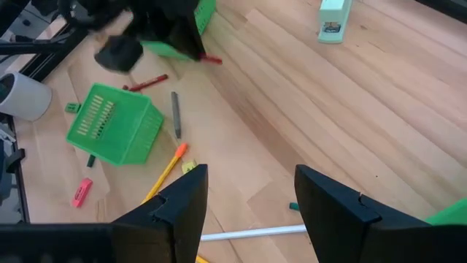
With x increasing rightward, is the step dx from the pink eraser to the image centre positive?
Yes.
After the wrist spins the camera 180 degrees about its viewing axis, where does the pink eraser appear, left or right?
Right.
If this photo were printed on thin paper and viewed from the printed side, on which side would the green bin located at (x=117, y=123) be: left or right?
Left.
